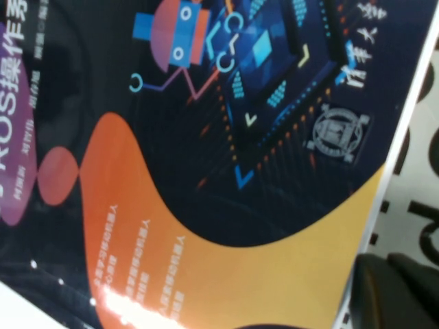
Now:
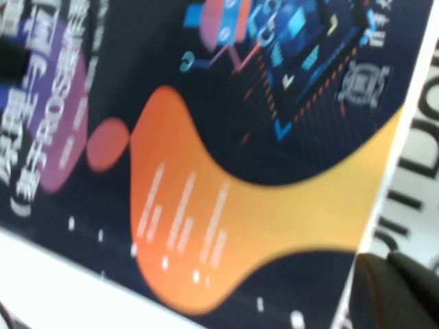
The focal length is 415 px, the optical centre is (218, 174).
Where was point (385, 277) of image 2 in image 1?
on the gripper
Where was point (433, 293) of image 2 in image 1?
on the gripper
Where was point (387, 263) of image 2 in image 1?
on the gripper
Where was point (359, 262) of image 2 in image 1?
on the gripper
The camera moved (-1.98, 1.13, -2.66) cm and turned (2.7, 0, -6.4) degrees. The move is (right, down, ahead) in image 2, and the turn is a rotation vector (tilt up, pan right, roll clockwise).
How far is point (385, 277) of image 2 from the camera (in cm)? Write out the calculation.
In image 1: it moves with the camera, so can't triangulate
Depth by eye ≈ 9.9 cm
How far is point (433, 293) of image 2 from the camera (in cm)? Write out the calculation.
In image 1: it moves with the camera, so can't triangulate
Depth by eye ≈ 9.2 cm
